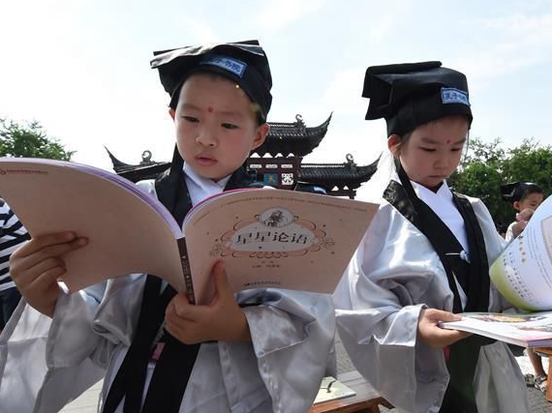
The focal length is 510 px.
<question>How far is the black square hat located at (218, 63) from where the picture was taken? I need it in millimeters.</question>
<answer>766 millimeters</answer>
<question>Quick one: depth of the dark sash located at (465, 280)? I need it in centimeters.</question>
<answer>87.2 centimeters</answer>
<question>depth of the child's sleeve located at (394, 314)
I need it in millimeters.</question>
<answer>770 millimeters</answer>
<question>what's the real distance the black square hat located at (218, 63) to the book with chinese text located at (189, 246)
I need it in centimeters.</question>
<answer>31.5 centimeters</answer>
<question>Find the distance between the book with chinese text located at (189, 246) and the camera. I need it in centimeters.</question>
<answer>58.4 centimeters</answer>
